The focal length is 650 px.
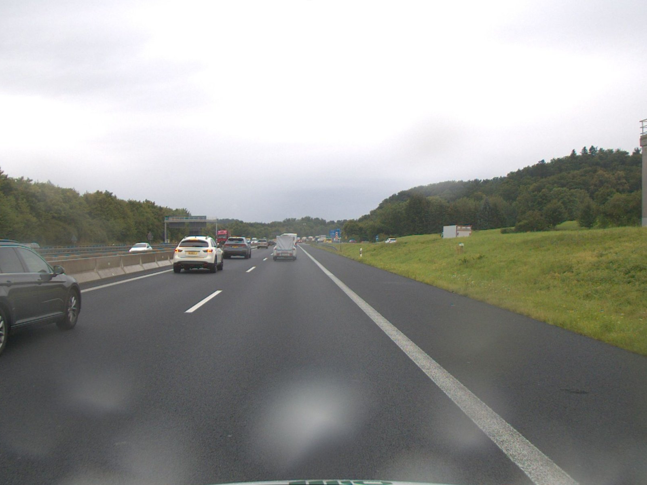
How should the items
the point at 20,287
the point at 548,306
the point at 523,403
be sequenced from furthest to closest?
the point at 548,306 → the point at 20,287 → the point at 523,403

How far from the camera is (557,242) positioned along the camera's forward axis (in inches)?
1337

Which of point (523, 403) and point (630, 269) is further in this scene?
point (630, 269)

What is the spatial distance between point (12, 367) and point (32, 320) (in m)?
1.54

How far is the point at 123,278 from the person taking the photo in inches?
963

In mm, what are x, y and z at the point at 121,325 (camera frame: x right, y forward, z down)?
(-3533, 11320, 1376)

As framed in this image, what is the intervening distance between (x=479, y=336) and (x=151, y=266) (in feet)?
79.7

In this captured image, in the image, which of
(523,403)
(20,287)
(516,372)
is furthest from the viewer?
(20,287)

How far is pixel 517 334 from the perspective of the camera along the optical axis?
36.0 feet

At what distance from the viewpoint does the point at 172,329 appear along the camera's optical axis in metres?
10.9

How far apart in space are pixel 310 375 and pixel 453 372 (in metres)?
1.66

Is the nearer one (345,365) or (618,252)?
(345,365)

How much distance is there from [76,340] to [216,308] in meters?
4.74

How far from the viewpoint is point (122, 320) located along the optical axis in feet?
39.1

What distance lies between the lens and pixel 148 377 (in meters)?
7.18

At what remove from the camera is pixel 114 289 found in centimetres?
1922

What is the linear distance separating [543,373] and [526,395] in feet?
4.05

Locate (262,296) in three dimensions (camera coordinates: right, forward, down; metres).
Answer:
(-1.63, 17.32, 1.38)

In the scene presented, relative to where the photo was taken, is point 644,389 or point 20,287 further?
point 20,287

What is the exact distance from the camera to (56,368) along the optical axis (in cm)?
750

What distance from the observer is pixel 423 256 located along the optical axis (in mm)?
44896

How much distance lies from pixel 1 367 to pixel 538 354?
6804 mm

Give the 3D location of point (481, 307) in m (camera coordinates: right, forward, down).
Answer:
(3.62, 15.11, 1.42)
